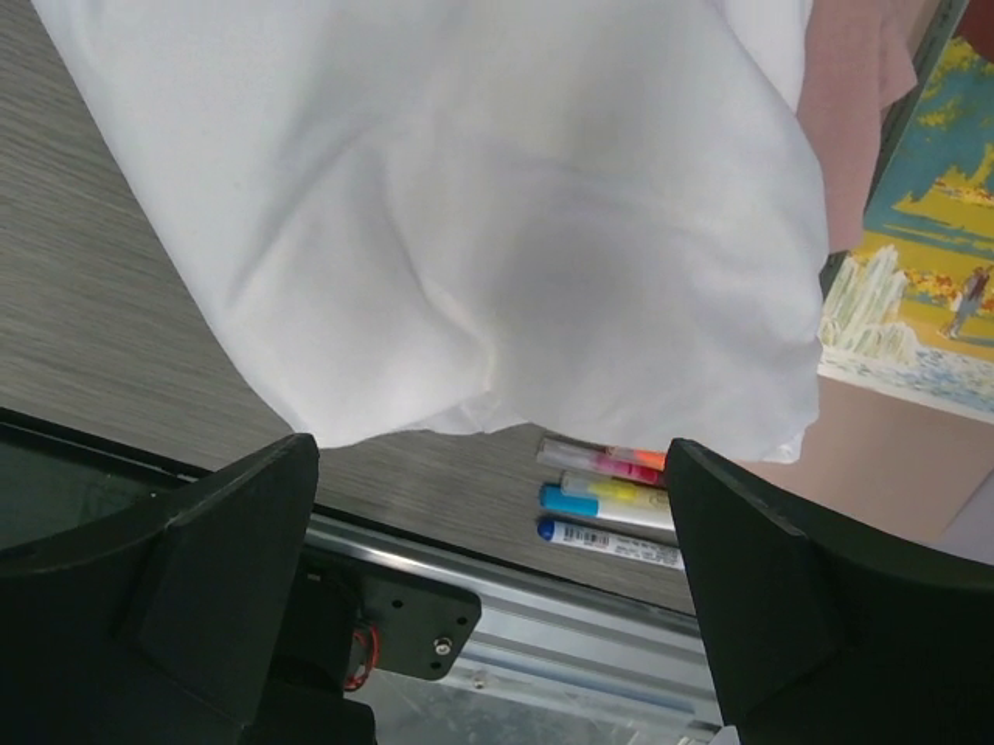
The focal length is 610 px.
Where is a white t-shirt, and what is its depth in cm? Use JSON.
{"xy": [465, 200], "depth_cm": 17.1}
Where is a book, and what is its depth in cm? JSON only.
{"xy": [932, 233], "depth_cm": 25.6}
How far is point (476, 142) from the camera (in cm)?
16.3
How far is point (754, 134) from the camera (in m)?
0.160
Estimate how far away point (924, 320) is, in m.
0.268
